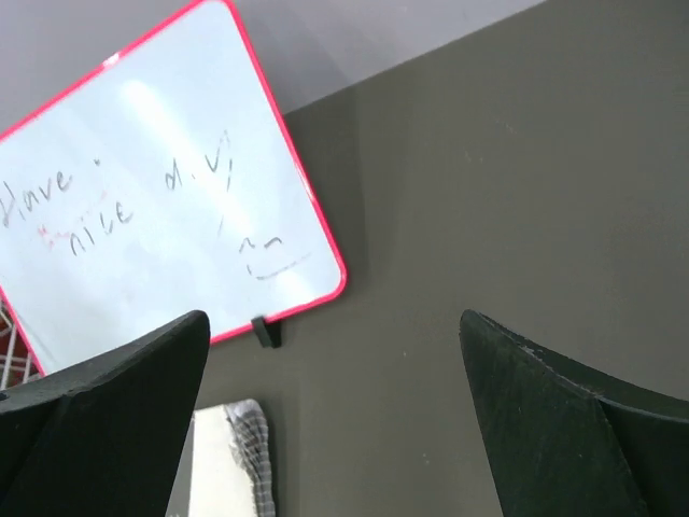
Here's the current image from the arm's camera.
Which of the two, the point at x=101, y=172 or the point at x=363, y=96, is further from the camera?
The point at x=363, y=96 is further away.
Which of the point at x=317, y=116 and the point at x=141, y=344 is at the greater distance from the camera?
That would be the point at x=317, y=116.
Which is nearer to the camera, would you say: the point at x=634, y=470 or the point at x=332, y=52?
The point at x=634, y=470 is closer to the camera.
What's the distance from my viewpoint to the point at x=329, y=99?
57.2 centimeters or so.
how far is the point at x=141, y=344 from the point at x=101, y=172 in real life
It comes to 40.3 centimeters.
